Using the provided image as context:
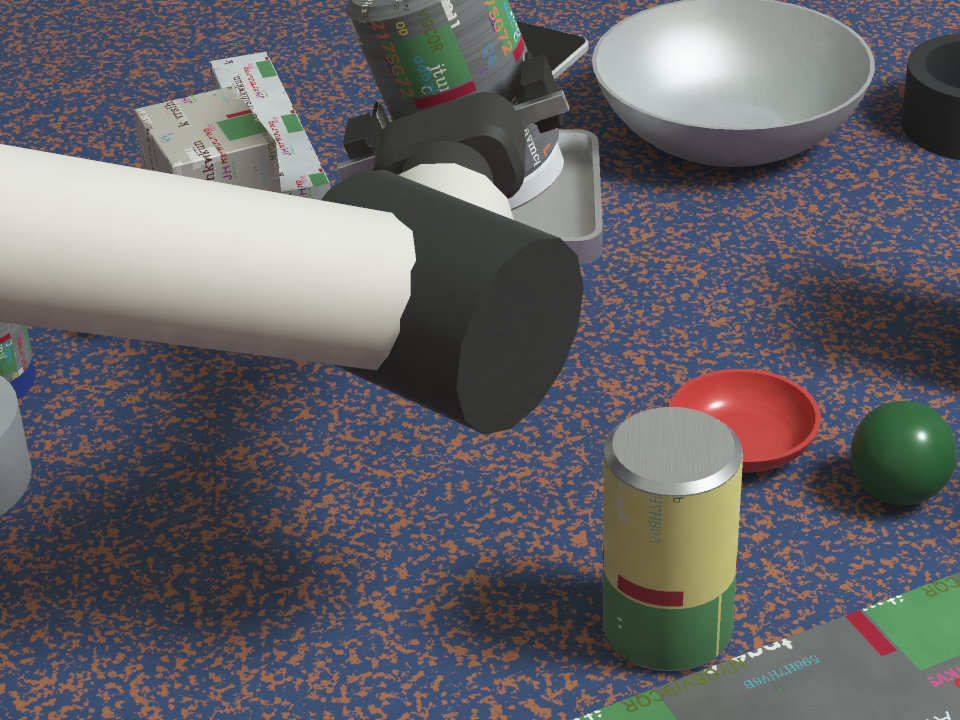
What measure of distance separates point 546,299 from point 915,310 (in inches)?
15.92

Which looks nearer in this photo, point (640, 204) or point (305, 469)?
point (305, 469)

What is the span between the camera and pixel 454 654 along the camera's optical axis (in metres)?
1.033

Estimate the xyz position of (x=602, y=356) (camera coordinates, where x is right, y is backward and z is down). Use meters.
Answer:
(0.074, -1.235, -0.002)

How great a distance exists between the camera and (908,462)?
107.9cm

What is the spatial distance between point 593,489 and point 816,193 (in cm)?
34.7

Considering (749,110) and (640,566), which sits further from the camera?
(749,110)

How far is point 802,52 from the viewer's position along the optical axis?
147.2 centimetres

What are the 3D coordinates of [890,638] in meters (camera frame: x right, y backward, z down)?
(0.201, -0.998, 0.136)

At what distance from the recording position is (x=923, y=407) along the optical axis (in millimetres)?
1096

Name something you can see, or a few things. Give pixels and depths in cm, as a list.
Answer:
- ball [903,452]: 107.9 cm

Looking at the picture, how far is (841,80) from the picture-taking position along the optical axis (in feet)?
4.717

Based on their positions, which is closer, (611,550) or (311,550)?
(611,550)

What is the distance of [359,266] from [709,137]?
50.1cm

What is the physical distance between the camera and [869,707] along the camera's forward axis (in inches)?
37.86

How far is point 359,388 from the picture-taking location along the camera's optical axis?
121.7 centimetres

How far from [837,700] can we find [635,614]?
0.105m

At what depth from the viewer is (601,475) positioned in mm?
1144
